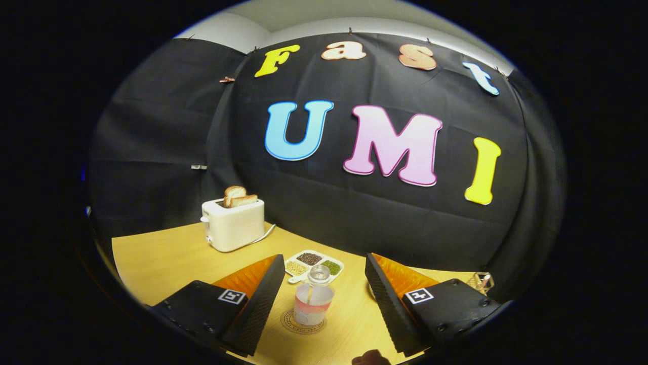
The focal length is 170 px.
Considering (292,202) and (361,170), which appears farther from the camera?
(292,202)

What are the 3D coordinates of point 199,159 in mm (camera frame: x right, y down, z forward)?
(-860, -227, 843)

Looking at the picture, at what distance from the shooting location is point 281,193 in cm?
70.5

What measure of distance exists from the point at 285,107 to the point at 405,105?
1.694 ft

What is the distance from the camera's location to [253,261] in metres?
0.43

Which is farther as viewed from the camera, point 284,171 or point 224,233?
point 284,171

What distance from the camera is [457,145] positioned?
45.0cm

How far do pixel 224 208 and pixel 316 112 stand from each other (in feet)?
1.76

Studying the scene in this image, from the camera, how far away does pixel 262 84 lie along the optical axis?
712mm

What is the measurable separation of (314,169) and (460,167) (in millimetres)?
564

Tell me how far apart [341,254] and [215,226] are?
437 mm

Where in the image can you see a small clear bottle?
[313, 300]

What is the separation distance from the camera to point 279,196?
2.327 ft

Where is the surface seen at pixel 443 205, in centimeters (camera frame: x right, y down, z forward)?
(41.1, 6.7, 48.8)

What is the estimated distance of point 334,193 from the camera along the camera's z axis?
2.019 ft

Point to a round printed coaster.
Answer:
(295, 327)

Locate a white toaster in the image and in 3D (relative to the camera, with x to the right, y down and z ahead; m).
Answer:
[233, 224], at (-0.293, 0.124, 0.442)

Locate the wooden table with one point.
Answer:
(167, 258)

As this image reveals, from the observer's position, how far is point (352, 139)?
0.57 meters

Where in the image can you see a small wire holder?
(481, 281)

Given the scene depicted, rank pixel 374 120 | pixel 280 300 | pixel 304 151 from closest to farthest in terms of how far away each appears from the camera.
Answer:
pixel 280 300, pixel 374 120, pixel 304 151

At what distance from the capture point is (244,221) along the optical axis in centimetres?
48.7
